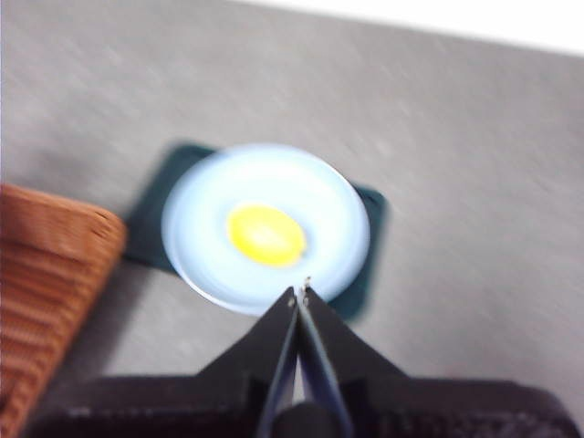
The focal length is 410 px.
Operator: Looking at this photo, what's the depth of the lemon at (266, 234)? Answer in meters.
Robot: Looks like 0.373 m.
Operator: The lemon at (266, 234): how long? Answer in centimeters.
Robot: 7.9 cm, roughly.
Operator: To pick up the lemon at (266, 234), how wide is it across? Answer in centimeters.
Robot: That'd be about 5.3 cm.
